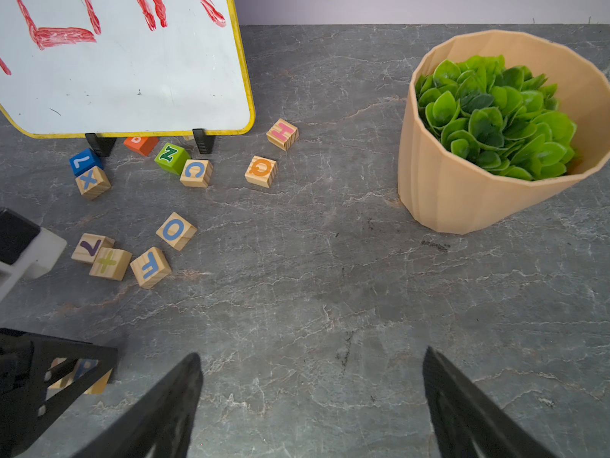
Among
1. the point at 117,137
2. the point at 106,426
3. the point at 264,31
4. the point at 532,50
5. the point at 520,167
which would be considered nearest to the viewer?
the point at 520,167

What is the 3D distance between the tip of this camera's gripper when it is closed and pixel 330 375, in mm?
158

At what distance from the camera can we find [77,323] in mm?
279

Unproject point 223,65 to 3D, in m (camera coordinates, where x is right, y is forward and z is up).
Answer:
(-0.088, 0.277, 0.166)

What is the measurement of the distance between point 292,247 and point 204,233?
10.5 cm

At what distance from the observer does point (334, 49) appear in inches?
15.64

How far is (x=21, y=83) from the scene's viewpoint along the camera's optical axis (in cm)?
31.8

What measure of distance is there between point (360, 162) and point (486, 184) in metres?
0.165

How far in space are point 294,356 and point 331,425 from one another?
59 mm

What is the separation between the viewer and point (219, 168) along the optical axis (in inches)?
13.13

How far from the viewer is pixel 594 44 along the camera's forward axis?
0.349m

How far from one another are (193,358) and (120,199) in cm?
31.8

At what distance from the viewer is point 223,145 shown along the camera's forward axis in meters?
0.347

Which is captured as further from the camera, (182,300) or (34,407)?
(182,300)

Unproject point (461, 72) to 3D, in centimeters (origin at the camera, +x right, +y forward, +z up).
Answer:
(12.4, 19.9, 11.6)

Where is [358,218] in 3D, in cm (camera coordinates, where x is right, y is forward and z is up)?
(6.0, 28.7, 1.2)

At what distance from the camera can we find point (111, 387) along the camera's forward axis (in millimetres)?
252

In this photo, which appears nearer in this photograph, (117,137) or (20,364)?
(20,364)

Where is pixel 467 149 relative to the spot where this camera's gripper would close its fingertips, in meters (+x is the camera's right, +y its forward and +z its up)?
(0.110, 0.078, 0.100)

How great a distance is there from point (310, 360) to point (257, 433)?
7.0 cm

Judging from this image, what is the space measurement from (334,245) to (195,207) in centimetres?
17.5

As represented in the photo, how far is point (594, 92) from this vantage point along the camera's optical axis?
18.1 centimetres

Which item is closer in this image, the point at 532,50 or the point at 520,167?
the point at 520,167

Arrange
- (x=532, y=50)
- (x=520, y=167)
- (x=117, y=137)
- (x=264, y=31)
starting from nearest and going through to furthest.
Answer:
(x=520, y=167)
(x=532, y=50)
(x=117, y=137)
(x=264, y=31)

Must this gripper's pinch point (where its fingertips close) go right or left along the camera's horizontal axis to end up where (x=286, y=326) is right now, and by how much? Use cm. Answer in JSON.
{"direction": "left", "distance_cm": 2.0}

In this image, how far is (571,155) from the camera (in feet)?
0.542

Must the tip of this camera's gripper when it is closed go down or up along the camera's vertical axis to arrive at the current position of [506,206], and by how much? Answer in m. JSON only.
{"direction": "up", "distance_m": 0.064}
